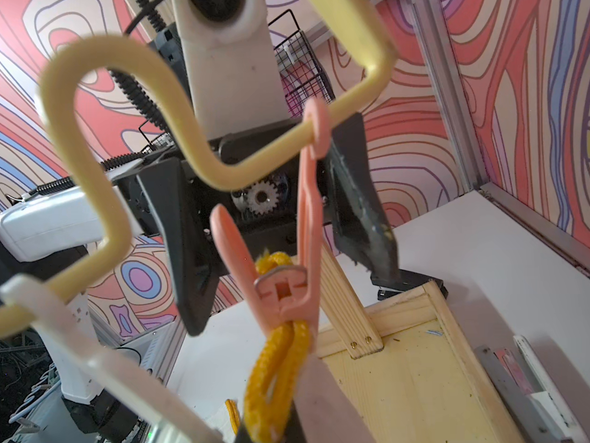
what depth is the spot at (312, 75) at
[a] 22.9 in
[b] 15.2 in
a
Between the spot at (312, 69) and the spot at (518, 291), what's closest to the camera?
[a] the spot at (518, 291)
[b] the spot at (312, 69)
a
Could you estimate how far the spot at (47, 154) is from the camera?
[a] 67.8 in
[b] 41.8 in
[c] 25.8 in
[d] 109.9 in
c
